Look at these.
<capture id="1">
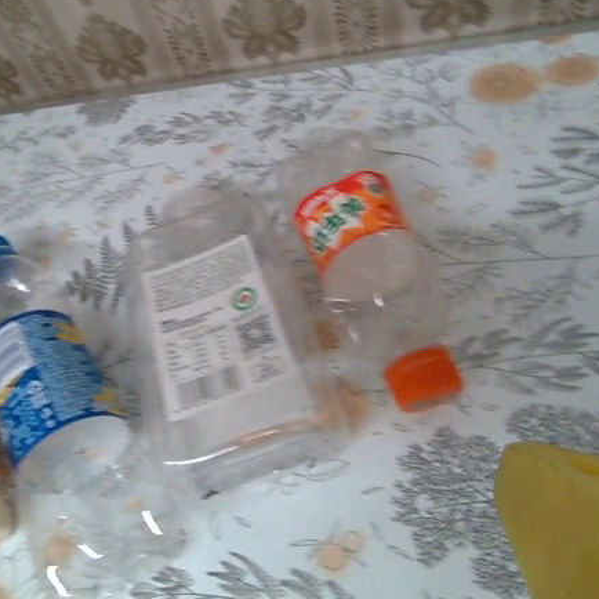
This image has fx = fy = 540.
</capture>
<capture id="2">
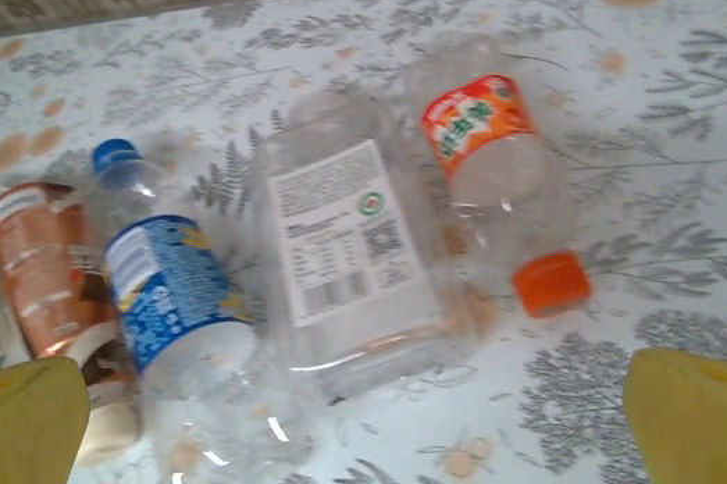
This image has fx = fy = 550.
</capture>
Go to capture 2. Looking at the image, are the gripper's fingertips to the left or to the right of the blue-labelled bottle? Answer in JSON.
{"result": "right"}

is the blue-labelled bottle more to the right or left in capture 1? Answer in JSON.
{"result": "left"}

